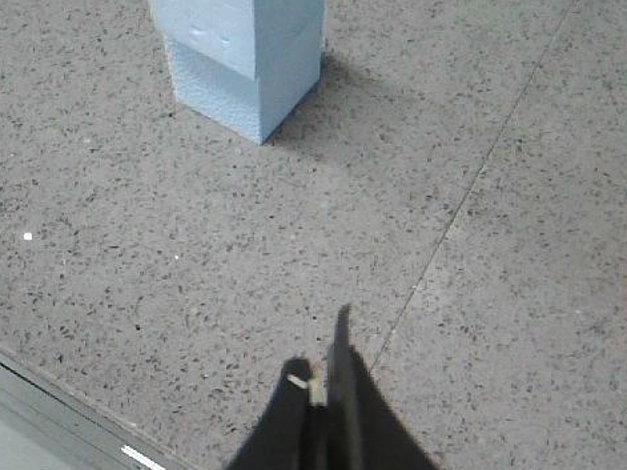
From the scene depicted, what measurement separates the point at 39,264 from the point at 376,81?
21.2 centimetres

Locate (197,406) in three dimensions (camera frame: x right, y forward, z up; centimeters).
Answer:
(-5.0, 28.5, -7.4)

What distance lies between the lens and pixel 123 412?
11.11 inches

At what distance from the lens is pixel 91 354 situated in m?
0.294

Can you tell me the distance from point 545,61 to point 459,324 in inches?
7.49

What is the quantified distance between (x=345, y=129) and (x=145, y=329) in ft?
0.508

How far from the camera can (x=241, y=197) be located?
34.2 cm

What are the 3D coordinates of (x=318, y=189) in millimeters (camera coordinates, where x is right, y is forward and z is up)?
(3, 347, 24)

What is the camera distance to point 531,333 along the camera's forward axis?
311 millimetres

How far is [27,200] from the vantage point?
33.4 centimetres

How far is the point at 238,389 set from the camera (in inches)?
11.40

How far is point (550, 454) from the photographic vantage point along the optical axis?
282 millimetres

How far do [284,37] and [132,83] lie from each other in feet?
0.367

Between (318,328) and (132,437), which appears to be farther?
(318,328)

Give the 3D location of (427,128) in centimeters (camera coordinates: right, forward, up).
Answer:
(6.5, 37.2, 6.1)

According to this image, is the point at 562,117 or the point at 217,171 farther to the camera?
the point at 562,117

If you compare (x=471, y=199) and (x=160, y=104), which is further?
(x=160, y=104)

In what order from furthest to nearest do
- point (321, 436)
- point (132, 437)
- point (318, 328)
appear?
point (318, 328) → point (132, 437) → point (321, 436)

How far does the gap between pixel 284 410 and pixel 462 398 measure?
8.55 inches

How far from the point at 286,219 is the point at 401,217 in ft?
0.195

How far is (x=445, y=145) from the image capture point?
1.203 feet

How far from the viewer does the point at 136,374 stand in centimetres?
29.1

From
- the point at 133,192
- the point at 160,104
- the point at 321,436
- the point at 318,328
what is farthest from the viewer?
the point at 160,104
